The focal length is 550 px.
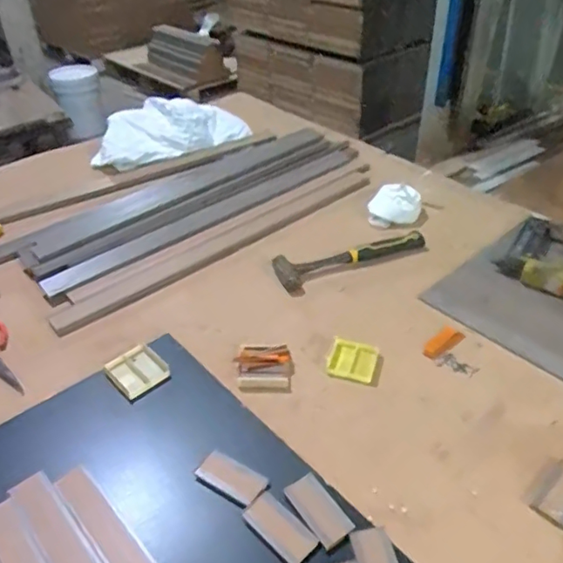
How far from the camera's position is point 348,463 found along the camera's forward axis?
644 millimetres

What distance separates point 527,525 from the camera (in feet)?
1.911

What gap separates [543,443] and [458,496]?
0.428 ft

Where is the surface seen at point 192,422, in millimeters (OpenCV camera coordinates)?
(-108, 171, 668)

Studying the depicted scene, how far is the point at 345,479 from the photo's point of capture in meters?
0.625

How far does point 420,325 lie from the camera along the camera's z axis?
80.7cm

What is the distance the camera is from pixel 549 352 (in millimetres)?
785

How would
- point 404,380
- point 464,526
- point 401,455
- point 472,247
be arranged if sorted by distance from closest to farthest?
point 464,526
point 401,455
point 404,380
point 472,247

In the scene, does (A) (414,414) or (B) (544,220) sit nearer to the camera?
(A) (414,414)

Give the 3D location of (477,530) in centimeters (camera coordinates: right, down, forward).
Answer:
(20.5, 26.1, 57.8)

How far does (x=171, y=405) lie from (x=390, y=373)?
0.292 meters

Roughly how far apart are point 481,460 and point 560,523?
0.327 ft

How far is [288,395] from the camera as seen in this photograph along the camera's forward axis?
719 mm

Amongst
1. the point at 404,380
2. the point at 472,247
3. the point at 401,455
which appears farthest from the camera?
the point at 472,247

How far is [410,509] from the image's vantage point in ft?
1.955

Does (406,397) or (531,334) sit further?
(531,334)

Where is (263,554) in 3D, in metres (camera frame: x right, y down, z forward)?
(-0.018, 0.280, 0.565)

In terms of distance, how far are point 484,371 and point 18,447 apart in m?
0.607

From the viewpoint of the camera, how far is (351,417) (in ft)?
2.279

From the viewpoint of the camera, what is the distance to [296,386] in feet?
2.403

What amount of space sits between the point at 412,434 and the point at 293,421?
0.483ft

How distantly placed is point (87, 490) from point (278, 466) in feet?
0.693

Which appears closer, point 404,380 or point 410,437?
point 410,437
